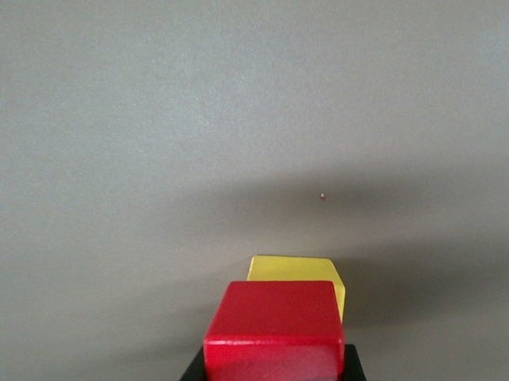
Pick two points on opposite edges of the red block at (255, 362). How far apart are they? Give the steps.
Physical size ≈ 4.9 cm
Edge pixels: (206, 362), (342, 362)
Apparent size = 342 - 206 = 136 px
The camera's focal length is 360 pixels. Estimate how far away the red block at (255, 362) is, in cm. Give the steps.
Depth = focal length * physical size / apparent size = 360 * 4.9 / 136 = 13.0 cm
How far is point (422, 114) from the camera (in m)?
0.212
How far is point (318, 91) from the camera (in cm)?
20.6
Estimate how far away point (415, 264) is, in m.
0.232
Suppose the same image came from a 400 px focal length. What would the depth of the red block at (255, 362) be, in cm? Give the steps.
Depth = focal length * physical size / apparent size = 400 * 4.9 / 136 = 14.4 cm
